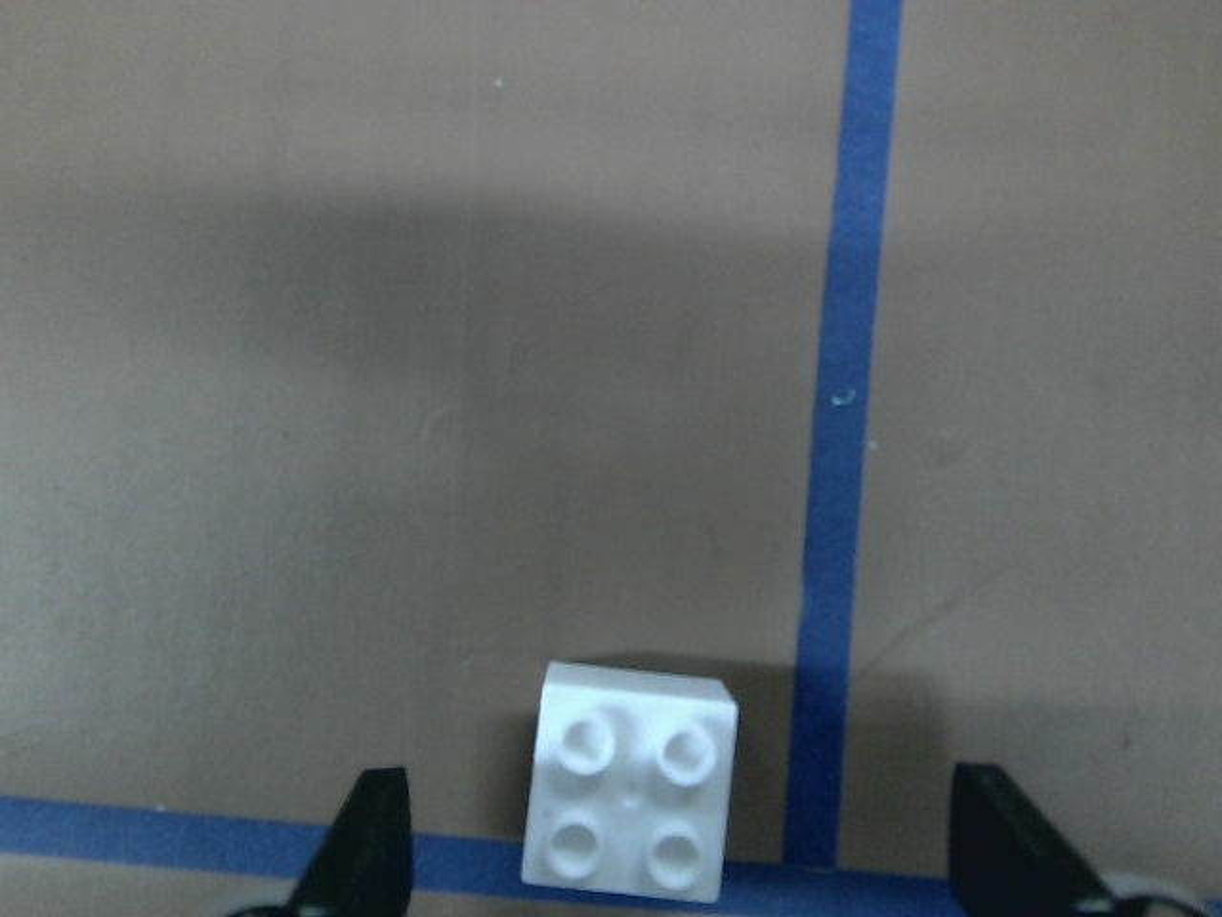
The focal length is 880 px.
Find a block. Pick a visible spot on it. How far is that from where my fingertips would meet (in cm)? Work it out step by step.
Where the fingertips would meet: pixel (684, 779), depth ≈ 16.0 cm
Block: pixel (634, 746), depth ≈ 14.9 cm
Forward = object depth − fingertip depth = 14.9 − 16.0 = -1.1 cm
Right of the fingertips ≈ -0.9 cm
Down from the fingertips ≈ -1.0 cm
Straight-line distance = √(forward² + right² + down²) = √((-1.1)² + (-0.9)² + (-1.0)²) = 1.7 cm
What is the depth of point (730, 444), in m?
0.171
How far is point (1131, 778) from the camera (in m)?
0.170
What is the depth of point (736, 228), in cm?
17.4
